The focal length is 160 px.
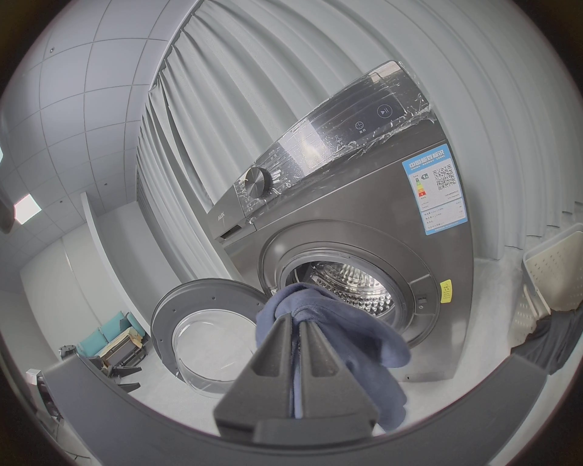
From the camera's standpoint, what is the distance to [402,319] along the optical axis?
267 millimetres

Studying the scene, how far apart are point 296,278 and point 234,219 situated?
0.837ft

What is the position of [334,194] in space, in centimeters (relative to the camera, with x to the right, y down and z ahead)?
(6.5, -5.8, 23.4)

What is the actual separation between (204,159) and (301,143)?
47.85 inches

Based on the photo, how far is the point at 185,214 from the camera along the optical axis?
4.462 feet

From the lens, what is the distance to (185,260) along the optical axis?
1.989 m

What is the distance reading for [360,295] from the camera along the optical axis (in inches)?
22.92

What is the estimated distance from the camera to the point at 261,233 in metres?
0.358

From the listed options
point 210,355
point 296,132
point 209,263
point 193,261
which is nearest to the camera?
point 296,132

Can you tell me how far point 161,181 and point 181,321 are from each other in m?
1.684

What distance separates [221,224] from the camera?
1.384ft

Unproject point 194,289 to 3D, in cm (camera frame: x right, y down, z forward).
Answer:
(-26.7, 15.6, 37.6)

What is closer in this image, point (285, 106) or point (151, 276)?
point (285, 106)

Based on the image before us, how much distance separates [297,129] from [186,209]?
58.05 inches

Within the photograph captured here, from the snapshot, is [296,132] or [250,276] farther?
[250,276]

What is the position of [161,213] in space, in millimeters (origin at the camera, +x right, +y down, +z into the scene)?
(-1695, -250, 1690)

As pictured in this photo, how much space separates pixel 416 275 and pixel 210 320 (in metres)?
0.507

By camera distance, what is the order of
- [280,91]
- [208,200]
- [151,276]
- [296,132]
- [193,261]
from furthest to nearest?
[151,276] > [193,261] > [208,200] > [280,91] > [296,132]

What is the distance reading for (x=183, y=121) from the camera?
3.395 ft

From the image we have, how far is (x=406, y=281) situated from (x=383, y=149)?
227mm

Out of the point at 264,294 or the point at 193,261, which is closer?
the point at 264,294

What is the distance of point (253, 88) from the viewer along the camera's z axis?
2.241ft

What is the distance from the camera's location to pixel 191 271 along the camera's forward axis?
2042mm
